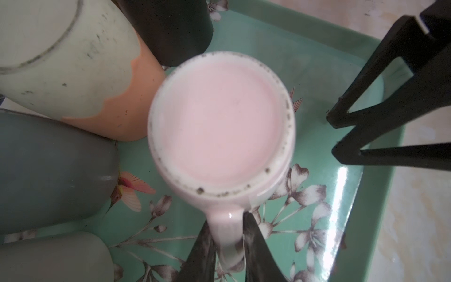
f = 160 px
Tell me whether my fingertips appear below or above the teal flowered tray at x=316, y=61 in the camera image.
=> Below
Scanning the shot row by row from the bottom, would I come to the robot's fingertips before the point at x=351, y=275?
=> No
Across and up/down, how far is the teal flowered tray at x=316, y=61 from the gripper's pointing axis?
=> 10.0 centimetres to the right, then 7.7 centimetres up
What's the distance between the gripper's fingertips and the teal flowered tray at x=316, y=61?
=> Approximately 18.2 centimetres
